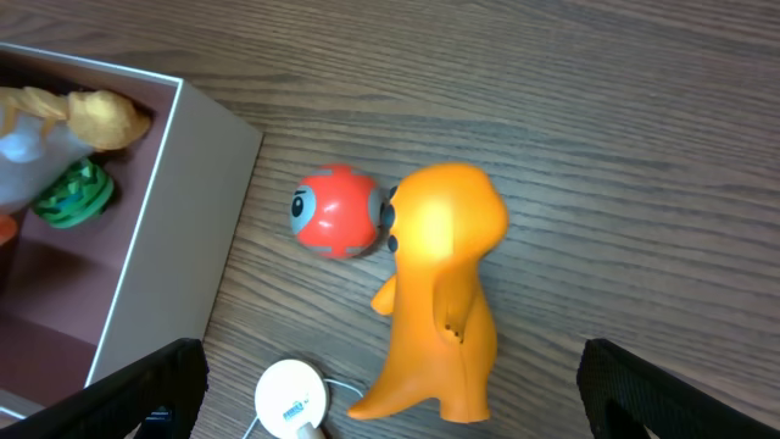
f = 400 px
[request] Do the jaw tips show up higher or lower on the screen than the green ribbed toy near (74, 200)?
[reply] Lower.
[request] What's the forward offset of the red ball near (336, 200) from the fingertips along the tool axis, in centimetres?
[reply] 13.7 centimetres.
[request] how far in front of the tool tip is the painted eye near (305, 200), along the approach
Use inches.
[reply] 5.5 inches.
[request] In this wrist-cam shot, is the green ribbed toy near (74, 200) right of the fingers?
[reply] Nope.
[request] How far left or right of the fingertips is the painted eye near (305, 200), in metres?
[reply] 0.047 metres left.
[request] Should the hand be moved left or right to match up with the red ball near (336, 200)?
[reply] Left.
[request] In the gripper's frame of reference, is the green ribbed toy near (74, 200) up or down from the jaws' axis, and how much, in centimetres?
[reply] 3.2 centimetres down.
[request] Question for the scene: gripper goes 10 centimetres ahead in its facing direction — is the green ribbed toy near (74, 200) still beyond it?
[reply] Yep.
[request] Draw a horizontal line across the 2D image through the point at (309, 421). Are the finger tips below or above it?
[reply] Above.
